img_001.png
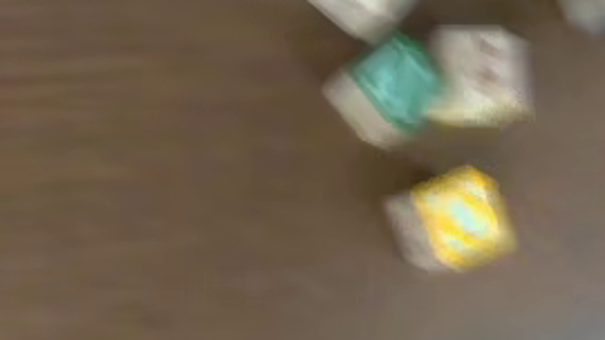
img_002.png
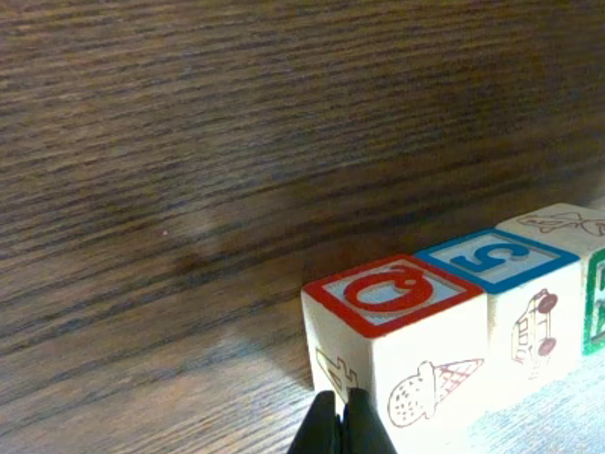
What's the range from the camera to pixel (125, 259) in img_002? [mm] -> 96
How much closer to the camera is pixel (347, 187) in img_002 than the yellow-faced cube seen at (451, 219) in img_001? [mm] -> 173
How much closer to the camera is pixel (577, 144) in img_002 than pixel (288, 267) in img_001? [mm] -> 154
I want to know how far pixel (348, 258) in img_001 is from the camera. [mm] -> 304
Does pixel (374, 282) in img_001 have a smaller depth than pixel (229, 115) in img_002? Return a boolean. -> false
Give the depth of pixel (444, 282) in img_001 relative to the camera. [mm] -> 313
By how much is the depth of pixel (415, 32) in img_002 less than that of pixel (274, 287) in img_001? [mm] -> 184
